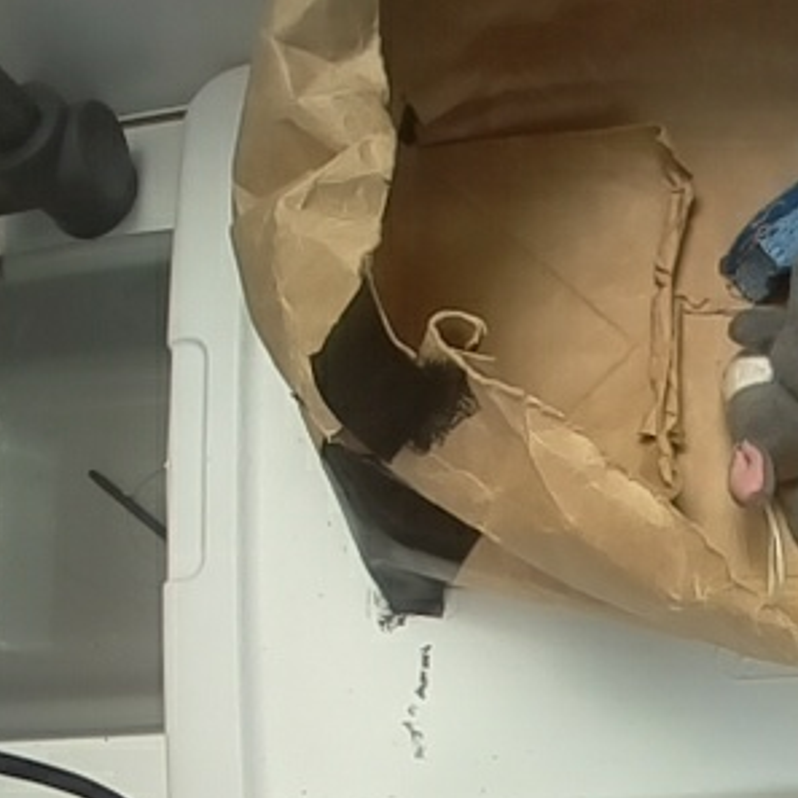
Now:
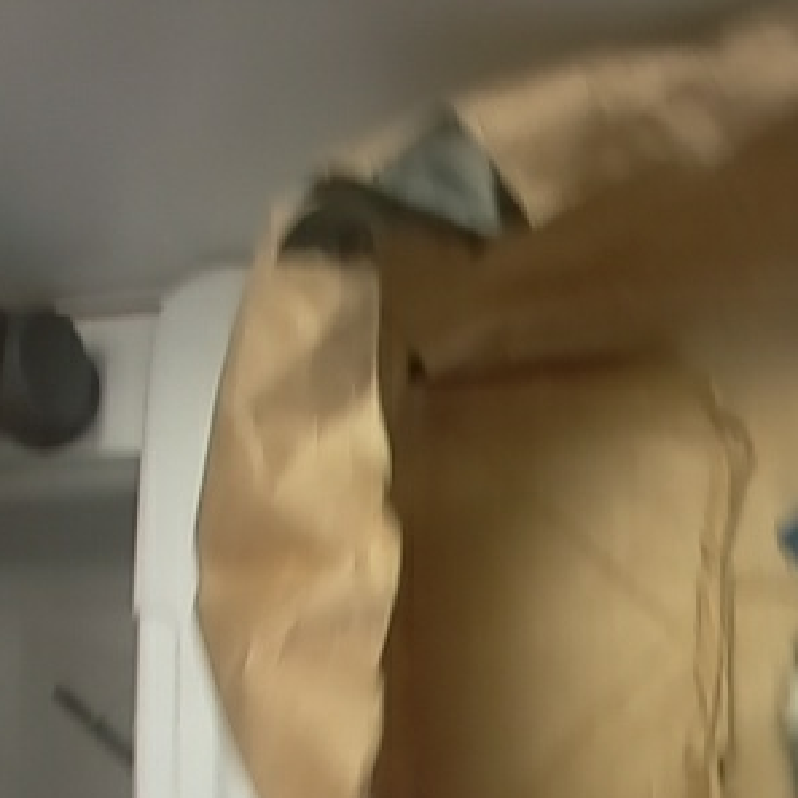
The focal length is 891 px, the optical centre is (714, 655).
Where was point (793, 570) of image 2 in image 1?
[733, 288]
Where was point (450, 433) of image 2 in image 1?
[443, 180]
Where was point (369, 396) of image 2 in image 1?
[373, 43]
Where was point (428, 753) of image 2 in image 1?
hidden
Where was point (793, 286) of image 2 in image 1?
[733, 51]
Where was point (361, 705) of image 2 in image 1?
[362, 240]
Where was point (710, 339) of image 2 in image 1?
[664, 101]
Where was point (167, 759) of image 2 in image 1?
[193, 468]
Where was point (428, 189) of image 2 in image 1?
out of view
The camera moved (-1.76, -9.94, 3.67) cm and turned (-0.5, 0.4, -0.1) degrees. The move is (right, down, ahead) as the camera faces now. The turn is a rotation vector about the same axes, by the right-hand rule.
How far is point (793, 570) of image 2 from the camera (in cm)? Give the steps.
Same point in image 1: (733, 288)
Lens distortion: small
Without the rotation = (733, 288) rotated by (0.5, -0.4, 0.1) degrees = (727, 279)
Disparity in y = 279 - 570 = -291 px
Pixels from centre = 279 - 655 = -376 px
Depth = (focal length × move down - pixels from centre × move ahead) / disparity = (891 × (-9.94) - (-376) × 3.67) / (-291) = (-8856.54 - (-1379.92)) / (-291) = -7476.62 / (-291) = 25.7 cm
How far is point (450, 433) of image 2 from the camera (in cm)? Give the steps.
Same point in image 1: (443, 180)
Lens distortion: too large to triangulate
Depth ≈ 25.2 cm
